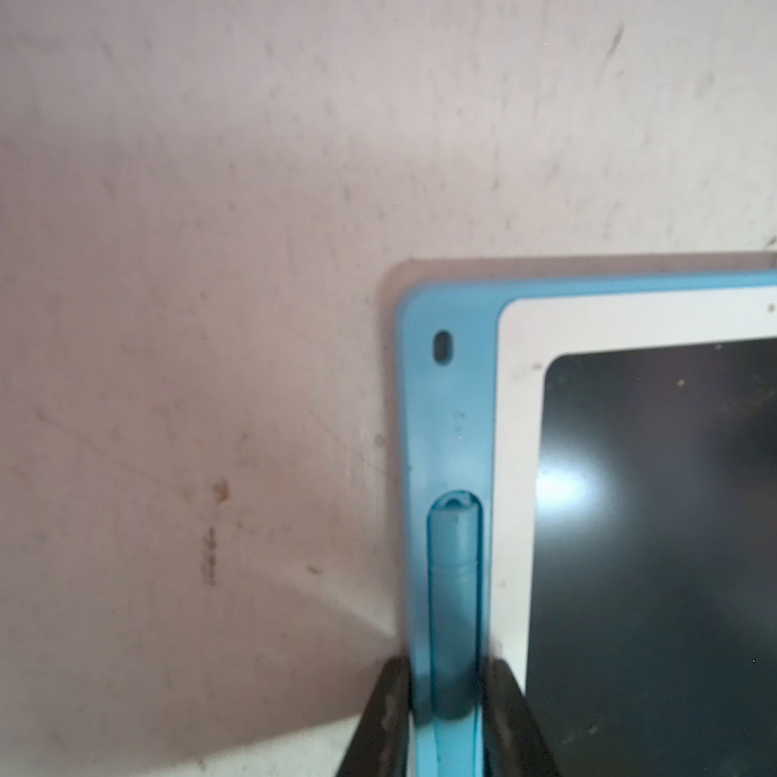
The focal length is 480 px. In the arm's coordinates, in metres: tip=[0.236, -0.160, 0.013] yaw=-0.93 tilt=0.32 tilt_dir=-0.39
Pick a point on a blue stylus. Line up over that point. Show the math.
Blue stylus: pixel (453, 588)
Spot straight below the gripper: (439, 688)
Offset right in the image ≈ 0.002 m
Offset up in the image ≈ 0.024 m
Image right, in the arm's axes = (cos(yaw), sin(yaw)) = (cos(-0.93), sin(-0.93)) = (0.598, -0.802)
Image up, in the arm's axes = (-sin(yaw), cos(yaw)) = (0.802, 0.598)
Move = offset right × image right + offset up × image up = 0.002 × (0.598, -0.802) + 0.024 × (0.802, 0.598) = (0.020, 0.013) m
Target = tip + move = (0.236, -0.160) + (0.020, 0.013) = (0.256, -0.147) m
Distance to move = √(0.020² + 0.013²) = 0.024 m
Lined up to begin with (within 0.02 m)? 0.024 ≥ 0.02, so no
